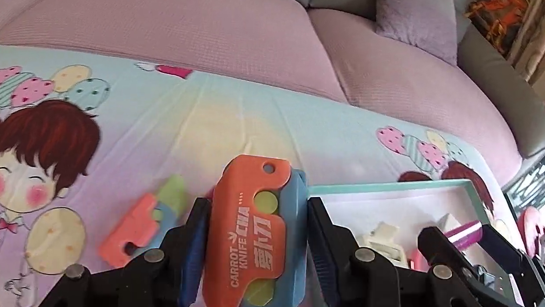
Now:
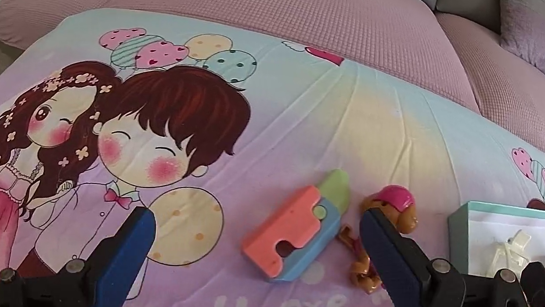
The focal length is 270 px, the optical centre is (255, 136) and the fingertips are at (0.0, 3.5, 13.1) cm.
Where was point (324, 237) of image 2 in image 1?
[161, 235]
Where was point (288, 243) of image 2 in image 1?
[132, 244]
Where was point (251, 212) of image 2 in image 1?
[105, 222]
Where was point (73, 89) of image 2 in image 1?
out of view
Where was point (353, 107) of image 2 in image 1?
[194, 116]
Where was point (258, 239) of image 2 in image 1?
[107, 244]
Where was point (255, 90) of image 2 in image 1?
[106, 114]
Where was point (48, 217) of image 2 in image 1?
out of view
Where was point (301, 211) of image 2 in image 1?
[140, 216]
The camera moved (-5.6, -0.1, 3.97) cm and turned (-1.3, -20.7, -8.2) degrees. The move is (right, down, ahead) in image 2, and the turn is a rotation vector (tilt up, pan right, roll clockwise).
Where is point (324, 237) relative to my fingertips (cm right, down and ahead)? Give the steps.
Match in image 1: (161, 235)
Lens distortion: too large to triangulate
Estimated depth ≈ 17.2 cm
Right of the camera ≈ 4.7 cm
Down from the camera ≈ 6.9 cm
From the fingertips = (right, down, depth) - fingertips = (4.7, 6.9, 17.2) - (0.0, 3.5, 13.1) = (4.7, 3.4, 4.1) cm
If I closed now, would that point be between the fingertips? no
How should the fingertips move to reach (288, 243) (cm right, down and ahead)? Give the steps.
Match in image 1: (132, 244)
Lens distortion: too large to triangulate
Estimated depth ≈ 16.7 cm
Right of the camera ≈ 2.2 cm
Down from the camera ≈ 7.1 cm
From the fingertips = (right, down, depth) - fingertips = (2.2, 7.1, 16.7) - (0.0, 3.5, 13.1) = (2.2, 3.6, 3.6) cm
If I closed now, would that point be between the fingertips? no
